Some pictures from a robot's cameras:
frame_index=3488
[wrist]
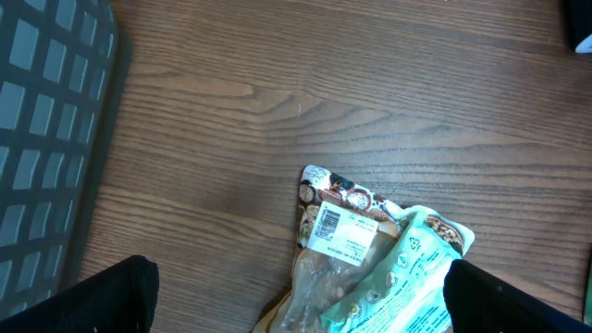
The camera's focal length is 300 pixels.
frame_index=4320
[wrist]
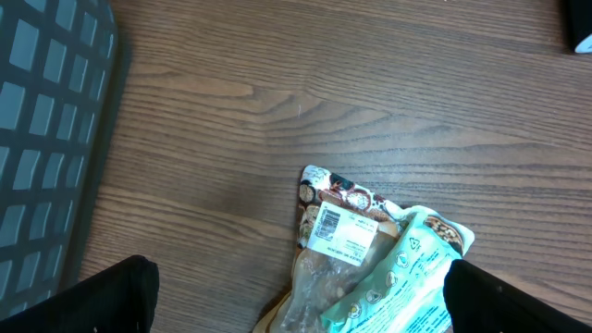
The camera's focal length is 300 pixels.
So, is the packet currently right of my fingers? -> Yes
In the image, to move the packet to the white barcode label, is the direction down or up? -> Up
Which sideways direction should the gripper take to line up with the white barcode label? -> Right
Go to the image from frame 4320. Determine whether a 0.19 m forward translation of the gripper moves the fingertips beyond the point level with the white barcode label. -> Yes
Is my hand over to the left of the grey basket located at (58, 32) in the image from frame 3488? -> No
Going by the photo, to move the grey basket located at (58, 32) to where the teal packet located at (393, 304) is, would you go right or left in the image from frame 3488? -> Right
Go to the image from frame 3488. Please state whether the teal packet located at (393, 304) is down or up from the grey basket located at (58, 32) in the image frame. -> Down
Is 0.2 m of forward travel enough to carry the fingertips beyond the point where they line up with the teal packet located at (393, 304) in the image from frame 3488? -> Yes
